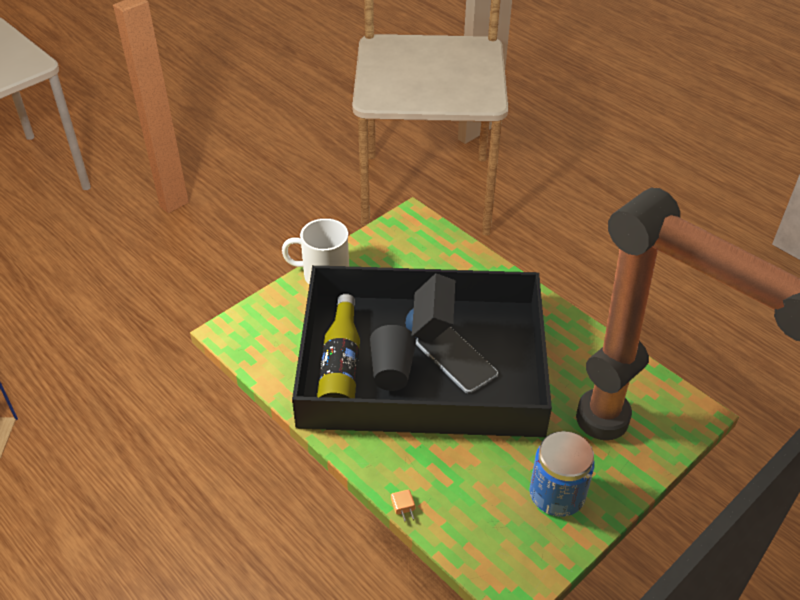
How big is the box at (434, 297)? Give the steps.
Physical span ≈ 11.2 cm
Edges: (431, 341), (436, 273)
Span in pixels = sqrt((436 - 431)^2 + (341 - 273)^2) = 68 px
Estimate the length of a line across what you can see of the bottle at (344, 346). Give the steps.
Physical span ≈ 5.8 cm
Edges: (324, 344), (358, 348)
Span in pixels = sqrt((358 - 324)^2 + (348 - 344)^2) = 34 px
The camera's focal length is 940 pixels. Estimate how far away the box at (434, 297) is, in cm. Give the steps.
Depth = focal length * physical span / span in pixels = 940 * 11.2 / 68 = 154.8 cm
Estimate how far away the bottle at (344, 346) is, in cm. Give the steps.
Depth = focal length * physical span / span in pixels = 940 * 5.8 / 34 = 160.4 cm
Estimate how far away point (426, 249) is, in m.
1.792
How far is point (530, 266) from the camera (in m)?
2.845
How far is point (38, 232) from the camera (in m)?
2.938
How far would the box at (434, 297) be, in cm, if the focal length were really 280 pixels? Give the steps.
Depth = focal length * physical span / span in pixels = 280 * 11.2 / 68 = 46.1 cm
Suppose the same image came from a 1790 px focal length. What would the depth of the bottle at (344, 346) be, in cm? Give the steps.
Depth = focal length * physical span / span in pixels = 1790 * 5.8 / 34 = 305.4 cm
